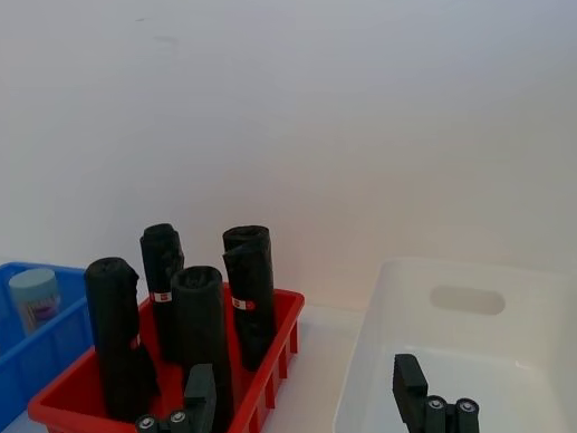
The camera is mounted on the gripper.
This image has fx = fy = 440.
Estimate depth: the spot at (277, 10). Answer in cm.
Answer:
Somewhere near 50.8 cm.
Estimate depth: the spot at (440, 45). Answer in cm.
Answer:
Somewhere near 47.0 cm.
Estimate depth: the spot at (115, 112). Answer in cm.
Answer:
Somewhere near 61.1 cm.
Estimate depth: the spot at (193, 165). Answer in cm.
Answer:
Somewhere near 60.3 cm.
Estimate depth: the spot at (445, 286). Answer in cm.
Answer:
Somewhere near 48.3 cm.
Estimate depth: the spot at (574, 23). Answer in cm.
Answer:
Somewhere near 42.9 cm.
